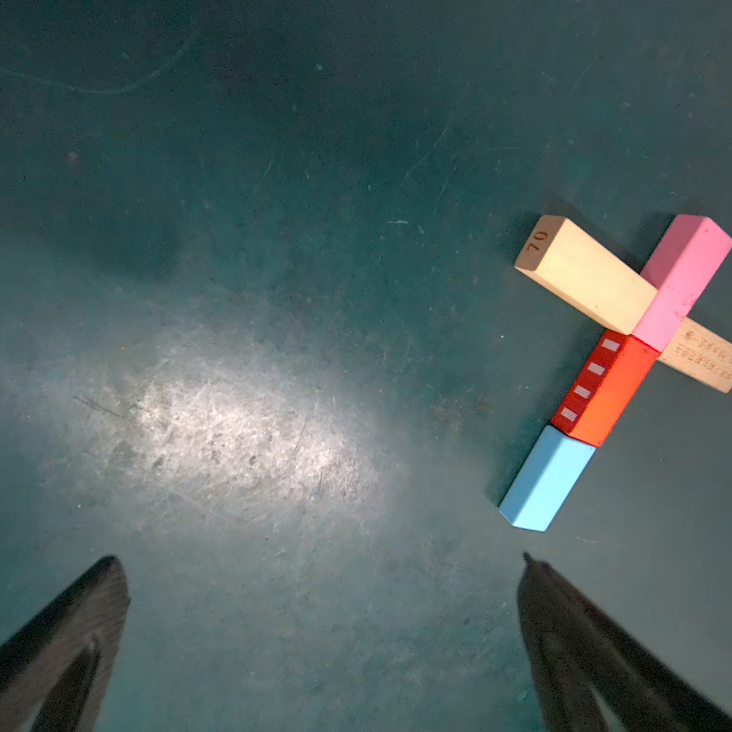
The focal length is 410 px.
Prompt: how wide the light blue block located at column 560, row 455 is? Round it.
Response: around 3 cm

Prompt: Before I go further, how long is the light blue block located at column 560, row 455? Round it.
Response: around 5 cm

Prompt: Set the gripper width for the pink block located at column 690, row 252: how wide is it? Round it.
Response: around 3 cm

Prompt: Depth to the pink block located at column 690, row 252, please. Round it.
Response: around 19 cm

